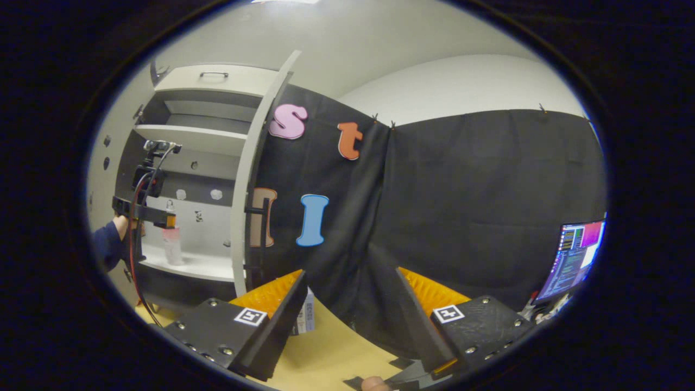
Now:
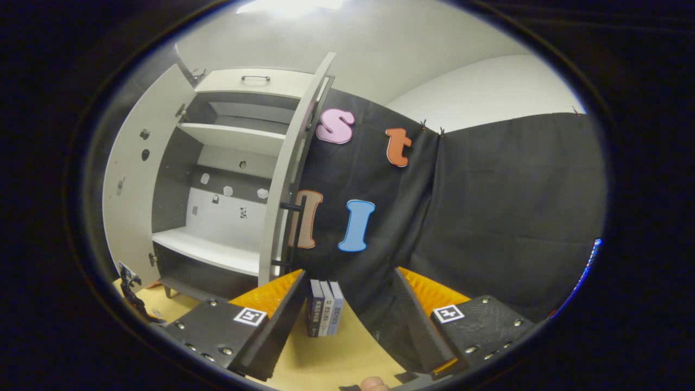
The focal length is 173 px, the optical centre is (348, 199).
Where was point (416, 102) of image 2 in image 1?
[368, 97]
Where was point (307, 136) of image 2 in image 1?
[264, 133]
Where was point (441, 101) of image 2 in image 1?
[394, 96]
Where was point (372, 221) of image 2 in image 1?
[327, 215]
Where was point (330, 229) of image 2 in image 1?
[286, 225]
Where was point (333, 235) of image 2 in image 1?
[290, 231]
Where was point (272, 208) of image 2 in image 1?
[238, 211]
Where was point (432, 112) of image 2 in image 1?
[383, 107]
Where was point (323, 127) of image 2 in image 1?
[275, 123]
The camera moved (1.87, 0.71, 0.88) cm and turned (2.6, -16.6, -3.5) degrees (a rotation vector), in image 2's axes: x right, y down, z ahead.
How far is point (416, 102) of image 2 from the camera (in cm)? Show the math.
In image 1: (368, 97)
Lens distortion: too large to triangulate
Depth ~ 133.0 cm
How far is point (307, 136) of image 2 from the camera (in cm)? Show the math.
In image 1: (264, 133)
Lens distortion: too large to triangulate
Depth ~ 44.5 cm
